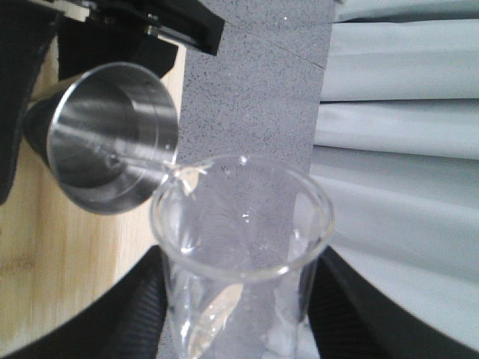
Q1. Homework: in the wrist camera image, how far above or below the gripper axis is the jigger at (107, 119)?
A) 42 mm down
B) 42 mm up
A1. B) 42 mm up

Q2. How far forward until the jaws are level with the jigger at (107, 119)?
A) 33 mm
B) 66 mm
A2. A) 33 mm

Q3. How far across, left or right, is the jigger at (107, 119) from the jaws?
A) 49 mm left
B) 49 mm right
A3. A) 49 mm left

